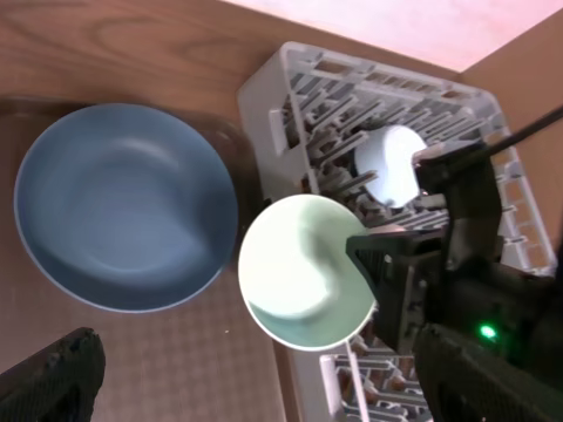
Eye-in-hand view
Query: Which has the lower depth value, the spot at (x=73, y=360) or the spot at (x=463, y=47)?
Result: The spot at (x=73, y=360)
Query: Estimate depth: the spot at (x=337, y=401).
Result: 0.391 metres
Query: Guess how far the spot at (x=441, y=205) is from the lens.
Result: 0.242 metres
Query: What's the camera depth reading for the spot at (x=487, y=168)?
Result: 0.242 metres
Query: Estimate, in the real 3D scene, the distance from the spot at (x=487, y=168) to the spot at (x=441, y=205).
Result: 0.036 metres
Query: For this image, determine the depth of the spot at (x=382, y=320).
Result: 0.254 metres
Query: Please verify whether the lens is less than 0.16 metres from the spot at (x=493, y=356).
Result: Yes
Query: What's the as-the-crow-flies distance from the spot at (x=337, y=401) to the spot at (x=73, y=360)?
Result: 0.367 metres
